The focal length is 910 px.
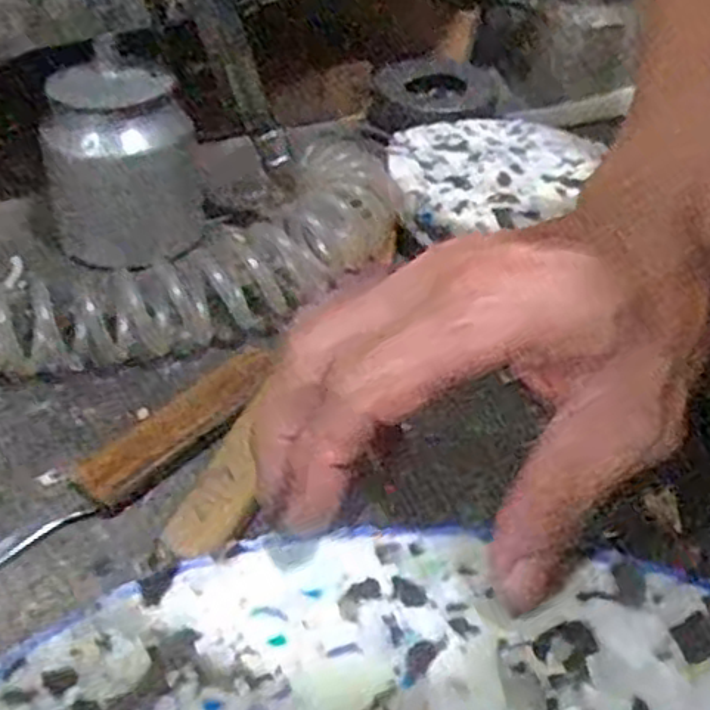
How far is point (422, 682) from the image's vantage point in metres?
0.232

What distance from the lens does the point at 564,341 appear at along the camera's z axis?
23.5 centimetres

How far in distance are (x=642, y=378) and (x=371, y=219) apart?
38.3 cm

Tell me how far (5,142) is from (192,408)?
30.1cm

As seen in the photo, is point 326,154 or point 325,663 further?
point 326,154

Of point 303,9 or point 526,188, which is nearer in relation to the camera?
point 526,188

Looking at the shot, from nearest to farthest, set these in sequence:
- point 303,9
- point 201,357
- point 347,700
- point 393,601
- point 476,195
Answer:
point 347,700 → point 393,601 → point 201,357 → point 476,195 → point 303,9

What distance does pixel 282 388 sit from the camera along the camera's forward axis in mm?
262

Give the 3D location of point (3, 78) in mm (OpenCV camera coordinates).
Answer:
(-239, -188, 617)

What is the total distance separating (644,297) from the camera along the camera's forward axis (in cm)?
24.2

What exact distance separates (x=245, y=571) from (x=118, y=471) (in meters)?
0.233

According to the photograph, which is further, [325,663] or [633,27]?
[633,27]

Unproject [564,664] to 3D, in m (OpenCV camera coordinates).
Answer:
(0.054, 0.079, 0.236)

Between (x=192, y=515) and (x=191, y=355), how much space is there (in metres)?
0.149

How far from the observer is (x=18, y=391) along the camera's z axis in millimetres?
537

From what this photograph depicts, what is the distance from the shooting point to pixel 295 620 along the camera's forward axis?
0.247 m

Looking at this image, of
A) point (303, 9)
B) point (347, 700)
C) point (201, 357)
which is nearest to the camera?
point (347, 700)

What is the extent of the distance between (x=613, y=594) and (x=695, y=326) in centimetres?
7.6

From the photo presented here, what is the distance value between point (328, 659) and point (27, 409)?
0.344 metres

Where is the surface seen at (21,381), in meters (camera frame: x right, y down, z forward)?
(-0.196, 0.016, 0.540)

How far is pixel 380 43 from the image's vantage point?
2.609ft

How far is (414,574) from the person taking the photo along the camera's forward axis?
0.849 feet

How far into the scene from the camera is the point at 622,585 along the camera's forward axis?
0.254 meters
